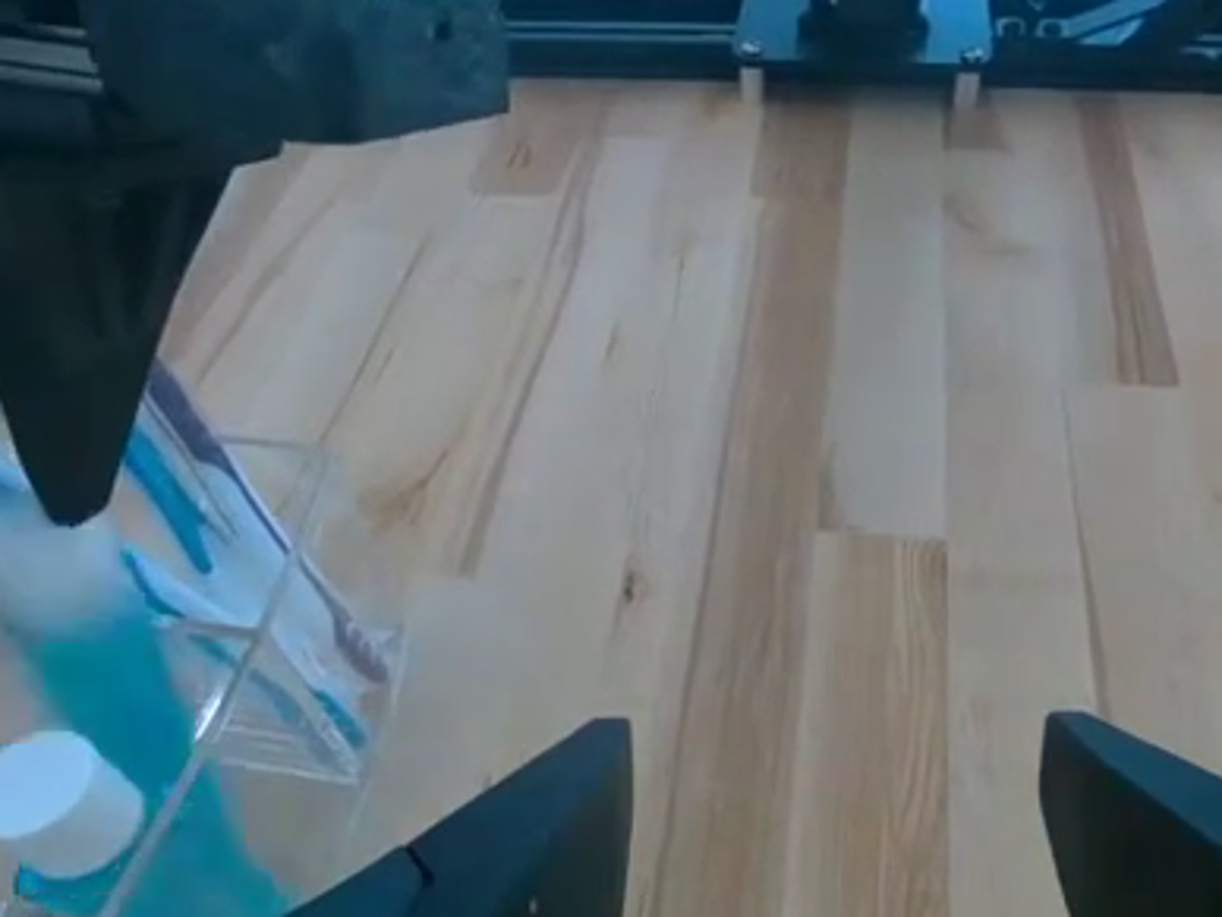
[INFO] the white cap at (x=51, y=805) physical width: 1.1 in
